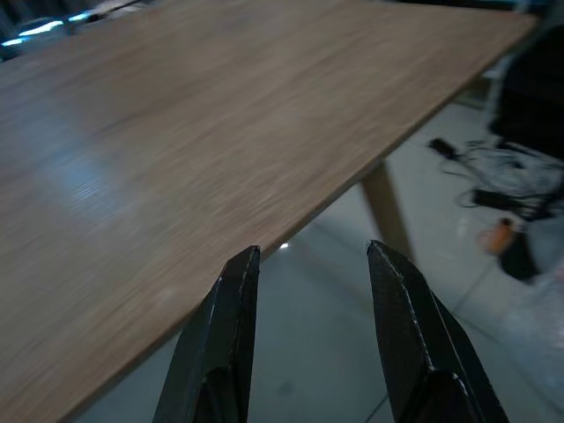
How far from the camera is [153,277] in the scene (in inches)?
8.49

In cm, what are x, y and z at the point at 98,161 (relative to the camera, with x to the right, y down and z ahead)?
(-16.8, -4.4, 32.5)

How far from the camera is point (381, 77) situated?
1.130 ft

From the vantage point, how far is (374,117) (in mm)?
300

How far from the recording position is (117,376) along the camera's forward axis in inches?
7.05

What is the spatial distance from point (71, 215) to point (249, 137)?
0.15m

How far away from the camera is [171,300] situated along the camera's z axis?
201 mm

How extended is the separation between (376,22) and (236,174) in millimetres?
306

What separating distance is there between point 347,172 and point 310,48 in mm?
233

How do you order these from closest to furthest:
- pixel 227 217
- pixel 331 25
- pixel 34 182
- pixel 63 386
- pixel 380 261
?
pixel 380 261
pixel 63 386
pixel 227 217
pixel 34 182
pixel 331 25

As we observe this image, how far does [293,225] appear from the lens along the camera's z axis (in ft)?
0.76

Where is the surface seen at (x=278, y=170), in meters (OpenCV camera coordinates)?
(-0.006, -0.030, 0.273)

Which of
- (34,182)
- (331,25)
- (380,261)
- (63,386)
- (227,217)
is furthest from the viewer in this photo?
(331,25)

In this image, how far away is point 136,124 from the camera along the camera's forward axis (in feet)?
1.20

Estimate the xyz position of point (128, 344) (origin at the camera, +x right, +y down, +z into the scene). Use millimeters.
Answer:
(-81, 68, 185)

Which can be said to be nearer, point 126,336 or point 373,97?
point 126,336

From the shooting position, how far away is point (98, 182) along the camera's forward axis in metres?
0.30

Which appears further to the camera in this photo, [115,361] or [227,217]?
[227,217]

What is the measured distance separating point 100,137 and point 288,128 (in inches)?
7.51

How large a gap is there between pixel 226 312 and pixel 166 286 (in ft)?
0.46

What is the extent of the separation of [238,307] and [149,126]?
12.60 inches

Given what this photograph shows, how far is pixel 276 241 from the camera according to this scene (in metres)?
0.22

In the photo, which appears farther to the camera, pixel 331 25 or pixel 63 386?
pixel 331 25
